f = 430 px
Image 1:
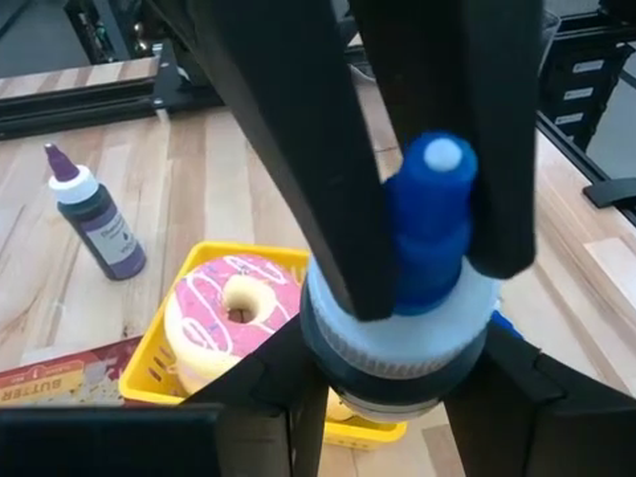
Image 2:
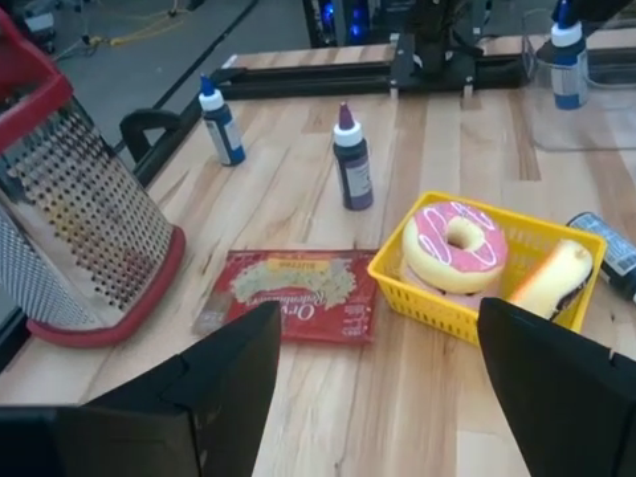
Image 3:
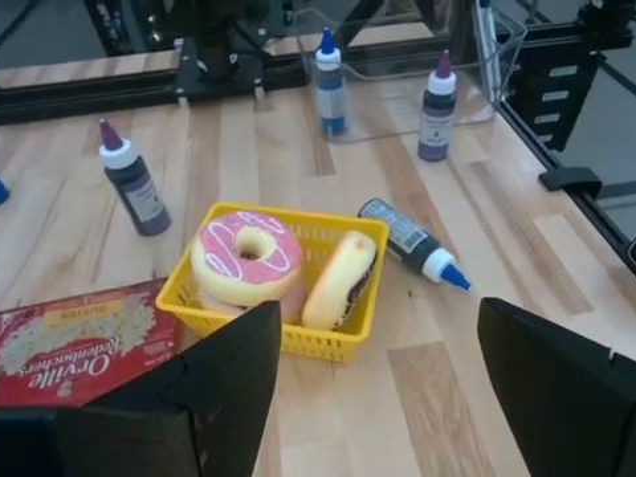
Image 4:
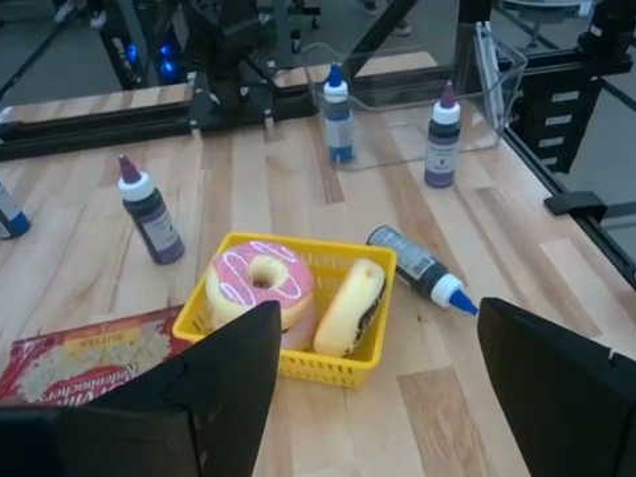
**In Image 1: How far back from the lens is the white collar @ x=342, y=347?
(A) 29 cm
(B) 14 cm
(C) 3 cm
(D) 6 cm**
D

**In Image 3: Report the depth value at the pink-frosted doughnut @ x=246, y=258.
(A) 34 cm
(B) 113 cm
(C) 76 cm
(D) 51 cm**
A

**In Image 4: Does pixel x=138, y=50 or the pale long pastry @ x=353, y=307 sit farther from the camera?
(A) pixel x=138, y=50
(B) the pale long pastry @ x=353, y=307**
A

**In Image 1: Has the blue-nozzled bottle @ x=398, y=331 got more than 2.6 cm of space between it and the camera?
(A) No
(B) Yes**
B

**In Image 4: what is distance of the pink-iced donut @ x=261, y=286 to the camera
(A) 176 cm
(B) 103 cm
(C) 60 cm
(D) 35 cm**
D

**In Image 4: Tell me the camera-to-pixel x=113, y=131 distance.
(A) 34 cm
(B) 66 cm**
B

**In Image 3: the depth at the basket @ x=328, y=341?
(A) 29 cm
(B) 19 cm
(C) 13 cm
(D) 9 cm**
A

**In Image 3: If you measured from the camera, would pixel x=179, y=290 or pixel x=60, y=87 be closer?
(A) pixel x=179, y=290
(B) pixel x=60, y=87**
A

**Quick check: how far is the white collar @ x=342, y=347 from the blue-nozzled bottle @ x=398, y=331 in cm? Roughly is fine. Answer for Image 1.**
1 cm.

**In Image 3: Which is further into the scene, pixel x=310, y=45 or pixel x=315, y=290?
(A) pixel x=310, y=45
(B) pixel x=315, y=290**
A

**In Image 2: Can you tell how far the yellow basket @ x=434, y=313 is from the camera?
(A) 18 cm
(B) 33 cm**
B

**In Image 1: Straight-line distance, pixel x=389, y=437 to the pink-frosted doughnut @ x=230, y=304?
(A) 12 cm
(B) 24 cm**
A

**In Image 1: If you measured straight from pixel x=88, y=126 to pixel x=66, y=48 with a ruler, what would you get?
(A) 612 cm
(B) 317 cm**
B

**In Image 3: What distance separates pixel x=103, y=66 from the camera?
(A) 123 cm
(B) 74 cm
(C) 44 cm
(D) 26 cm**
B

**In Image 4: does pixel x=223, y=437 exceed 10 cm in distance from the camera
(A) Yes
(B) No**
B

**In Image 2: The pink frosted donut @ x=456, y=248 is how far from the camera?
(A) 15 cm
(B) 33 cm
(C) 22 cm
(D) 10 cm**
B

